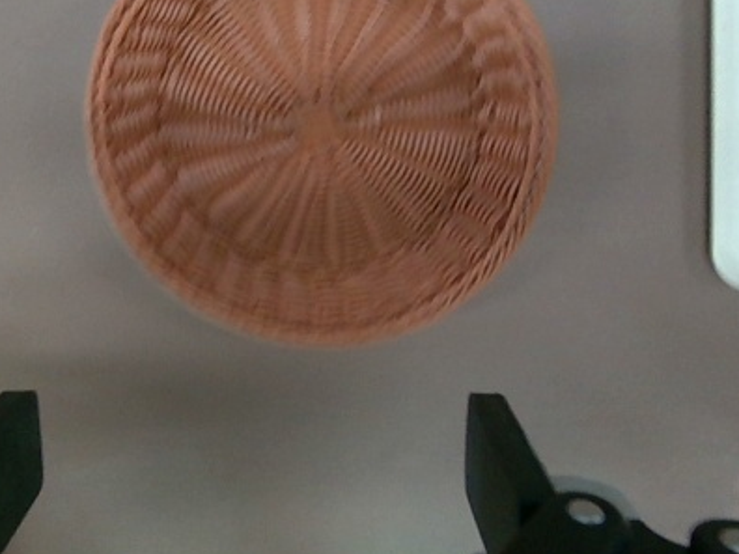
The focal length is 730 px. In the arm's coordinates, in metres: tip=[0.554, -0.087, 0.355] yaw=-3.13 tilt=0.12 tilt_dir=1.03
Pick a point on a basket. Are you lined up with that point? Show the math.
Basket: pixel (320, 114)
Where the gripper would land: (322, 117)
Error right in the image ≈ -0.002 m
Error up in the image ≈ 0.002 m
Image right, in the arm's axes = (cos(yaw), sin(yaw)) = (cos(-3.13), sin(-3.13)) = (-1.000, -0.012)
Image up, in the arm's axes = (-sin(yaw), cos(yaw)) = (0.012, -1.000)
Move = error right × image right + error up × image up = -0.002 × (-1.000, -0.012) + 0.002 × (0.012, -1.000) = (0.002, -0.002) m
Target = tip + move = (0.554, -0.087) + (0.002, -0.002) = (0.556, -0.089) m
Distance to move = √(0.002² + (-0.002)²) = 0.003 m
Lined up (within 0.02 m)? 0.003 < 0.02, so yes
